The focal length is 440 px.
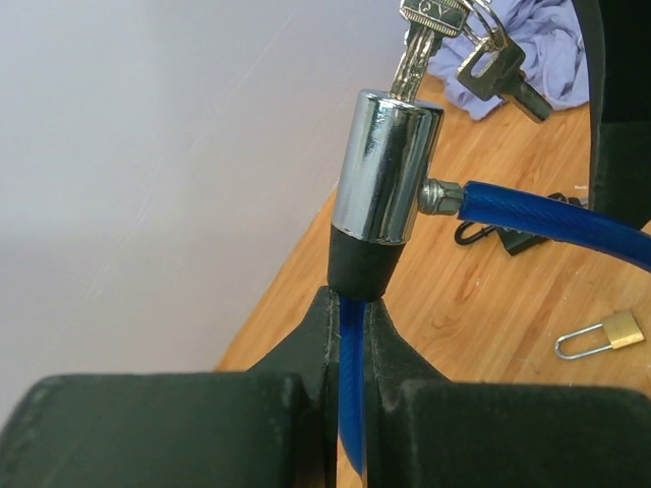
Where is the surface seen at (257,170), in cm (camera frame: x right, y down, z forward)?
(-10.4, -11.5, 69.7)

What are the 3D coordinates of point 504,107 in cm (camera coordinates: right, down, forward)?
(25.4, -19.4, 60.7)

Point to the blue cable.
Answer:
(588, 229)

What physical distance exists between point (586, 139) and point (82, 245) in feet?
2.103

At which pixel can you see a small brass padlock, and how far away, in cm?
(619, 329), 36.0 cm

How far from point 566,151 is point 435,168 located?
7.18 inches

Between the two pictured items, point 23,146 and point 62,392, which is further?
point 23,146

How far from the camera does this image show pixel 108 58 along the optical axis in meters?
0.551

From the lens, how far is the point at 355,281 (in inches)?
5.07

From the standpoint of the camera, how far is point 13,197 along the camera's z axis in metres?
0.540

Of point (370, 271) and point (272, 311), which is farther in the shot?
point (272, 311)

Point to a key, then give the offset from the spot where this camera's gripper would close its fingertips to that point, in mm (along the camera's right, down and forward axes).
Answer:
(419,52), offset (15, -70, -36)

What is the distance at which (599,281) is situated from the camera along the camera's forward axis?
15.90 inches

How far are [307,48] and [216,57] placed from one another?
0.148 m

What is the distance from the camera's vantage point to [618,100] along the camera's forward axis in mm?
145

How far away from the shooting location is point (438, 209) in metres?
0.128

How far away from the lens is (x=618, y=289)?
1.274 feet

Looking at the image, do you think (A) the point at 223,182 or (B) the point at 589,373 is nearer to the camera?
(B) the point at 589,373

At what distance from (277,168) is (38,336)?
40.2 cm

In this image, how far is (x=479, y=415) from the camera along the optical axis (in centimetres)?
3.2
